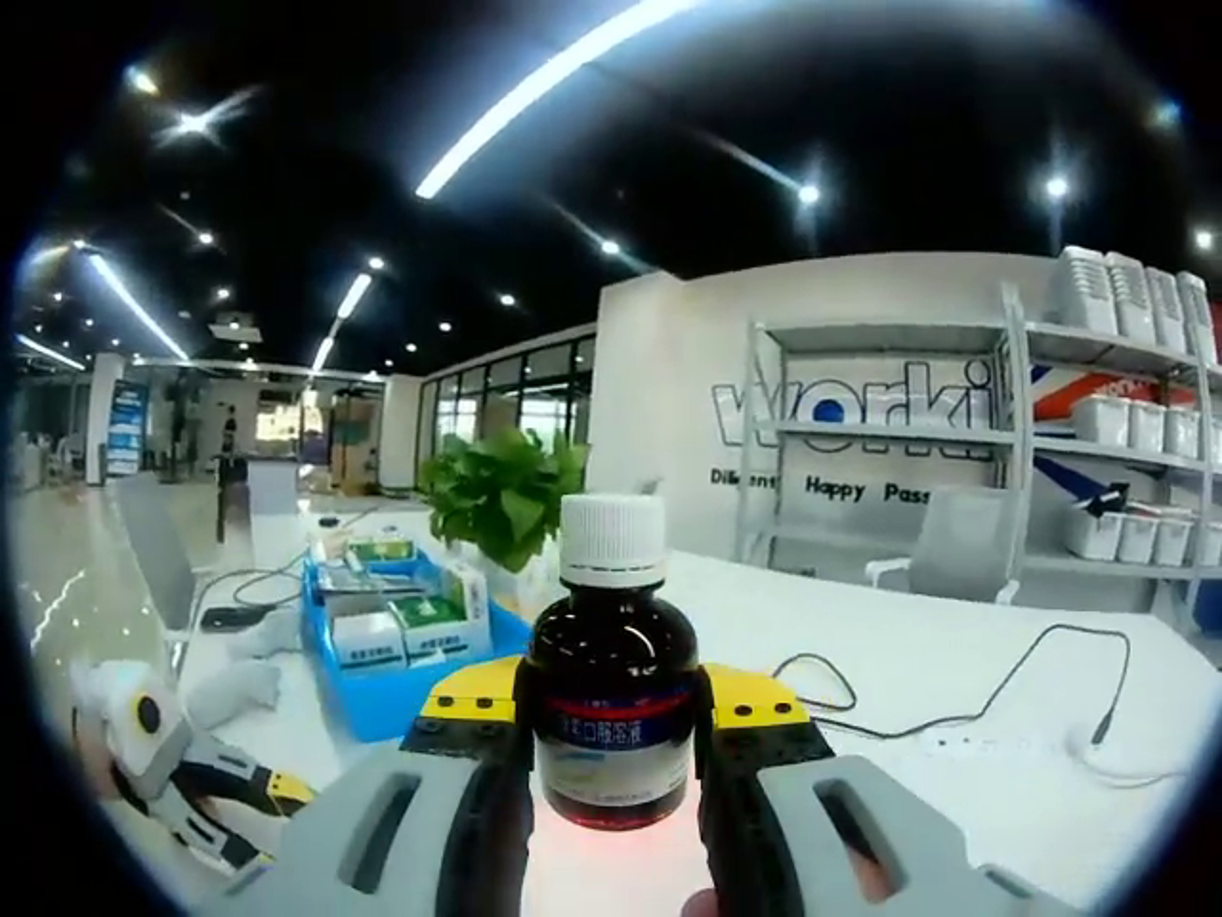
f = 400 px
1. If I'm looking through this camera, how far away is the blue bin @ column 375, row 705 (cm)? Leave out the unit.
25
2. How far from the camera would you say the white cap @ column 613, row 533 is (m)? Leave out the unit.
0.09
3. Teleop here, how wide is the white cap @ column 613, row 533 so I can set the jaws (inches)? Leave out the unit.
1
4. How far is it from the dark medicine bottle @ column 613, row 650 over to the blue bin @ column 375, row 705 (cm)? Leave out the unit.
32
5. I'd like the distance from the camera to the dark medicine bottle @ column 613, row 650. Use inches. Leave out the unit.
3
